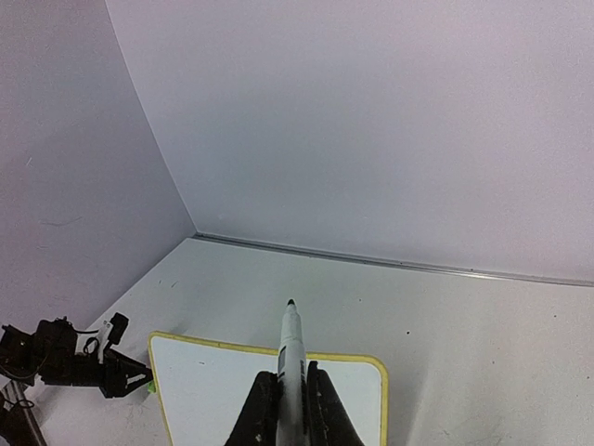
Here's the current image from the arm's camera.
Quick one: depth of the white marker at (291, 339)? Tell me briefly.
Answer: The camera is 11.3 cm from the white marker at (291, 339).
How much farther from the camera is pixel (274, 164) than pixel (247, 57)? Tell me briefly.
Answer: Pixel (274, 164) sits 13.0 cm further back.
Checking: how far is pixel (118, 308) from my camera right now? Tell me briefly.
Answer: Looks like 77.2 cm.
Pixel (495, 68) is how far from the camera? Tell me briefly.
Answer: 35.8 cm from the camera.
What is the direct line distance between pixel (169, 97) and the white marker at (291, 339)? Tell me briefly.
Answer: That's roughly 81.4 cm.
Pixel (313, 221) farther than pixel (333, 424) by? Tell me briefly.
Answer: About 67.5 cm further away.
